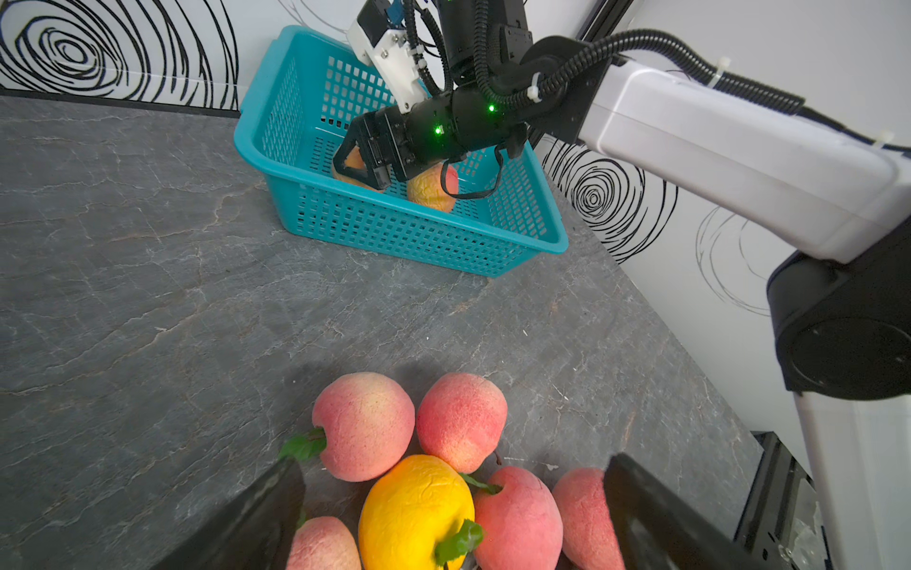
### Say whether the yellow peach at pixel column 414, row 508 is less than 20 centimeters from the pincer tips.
Yep

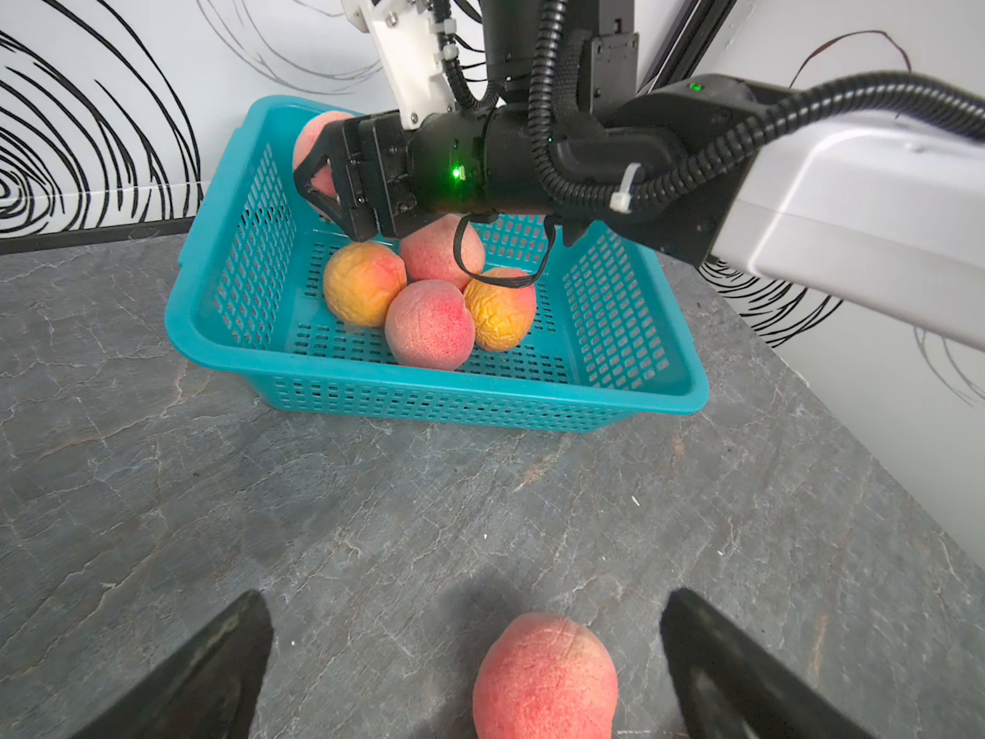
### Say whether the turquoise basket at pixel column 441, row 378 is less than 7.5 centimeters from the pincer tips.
Nope

